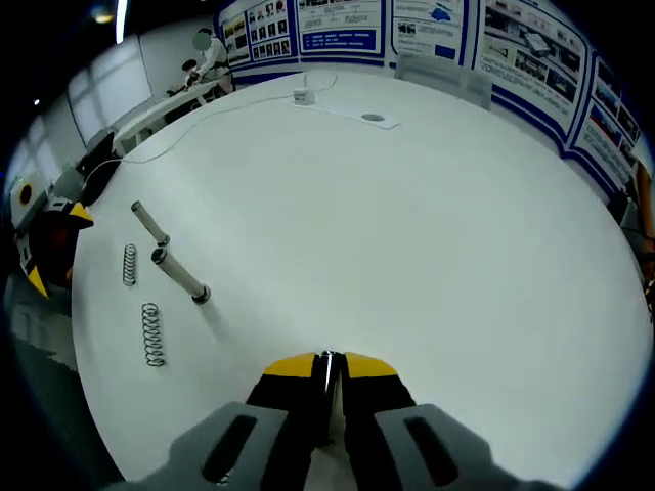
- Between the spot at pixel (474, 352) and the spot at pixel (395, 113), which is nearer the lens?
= spot at pixel (474, 352)
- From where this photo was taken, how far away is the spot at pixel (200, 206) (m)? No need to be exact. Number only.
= 0.21
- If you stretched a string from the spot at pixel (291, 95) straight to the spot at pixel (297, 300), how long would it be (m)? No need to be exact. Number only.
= 0.56
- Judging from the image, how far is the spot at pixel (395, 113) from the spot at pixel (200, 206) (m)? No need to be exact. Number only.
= 0.39
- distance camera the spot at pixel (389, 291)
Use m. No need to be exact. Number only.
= 0.15
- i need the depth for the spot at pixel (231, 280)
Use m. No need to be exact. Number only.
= 0.15
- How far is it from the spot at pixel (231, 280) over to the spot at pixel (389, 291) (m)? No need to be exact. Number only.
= 0.12
